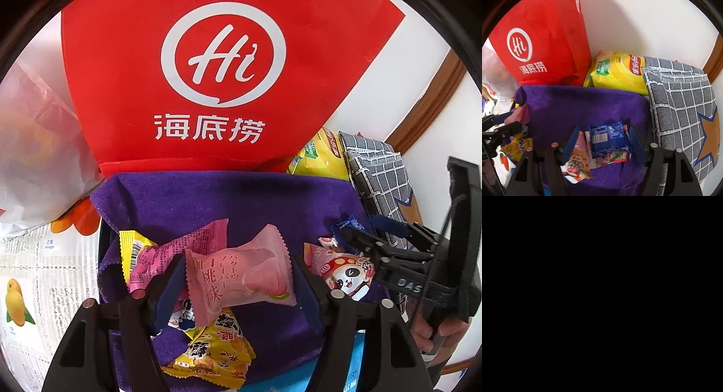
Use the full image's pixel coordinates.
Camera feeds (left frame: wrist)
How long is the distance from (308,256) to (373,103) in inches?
14.86

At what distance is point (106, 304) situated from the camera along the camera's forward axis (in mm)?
62

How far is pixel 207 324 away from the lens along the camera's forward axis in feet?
0.329

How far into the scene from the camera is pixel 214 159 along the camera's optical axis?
0.595 ft

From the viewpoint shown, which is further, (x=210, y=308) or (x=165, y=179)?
(x=165, y=179)

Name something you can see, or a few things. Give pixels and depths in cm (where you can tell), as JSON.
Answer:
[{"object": "purple cloth", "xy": [229, 205], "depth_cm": 21.0}, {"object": "red paper bag", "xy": [211, 90], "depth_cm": 11.3}, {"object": "panda packet", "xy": [346, 275], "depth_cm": 14.7}, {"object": "pink peach packet", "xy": [241, 278], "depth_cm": 10.1}, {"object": "magenta packet", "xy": [186, 244], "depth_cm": 12.9}, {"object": "white plastic bag", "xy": [36, 151]}]

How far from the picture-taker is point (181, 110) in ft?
0.403

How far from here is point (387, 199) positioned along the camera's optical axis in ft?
0.951

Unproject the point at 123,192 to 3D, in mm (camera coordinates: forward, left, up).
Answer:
(160, 115, 17)

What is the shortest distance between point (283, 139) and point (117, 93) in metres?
0.153

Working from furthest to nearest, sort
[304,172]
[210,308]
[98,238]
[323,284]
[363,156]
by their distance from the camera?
[363,156] → [304,172] → [98,238] → [210,308] → [323,284]

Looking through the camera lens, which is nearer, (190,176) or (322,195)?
(190,176)

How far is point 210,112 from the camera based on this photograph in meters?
0.130

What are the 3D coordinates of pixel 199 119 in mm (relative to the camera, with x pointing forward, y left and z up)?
(134, 31, 72)

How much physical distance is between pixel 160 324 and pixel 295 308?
0.164 metres

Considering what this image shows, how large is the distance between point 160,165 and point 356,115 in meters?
0.408

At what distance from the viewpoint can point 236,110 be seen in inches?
5.25

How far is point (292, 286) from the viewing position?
9.8cm
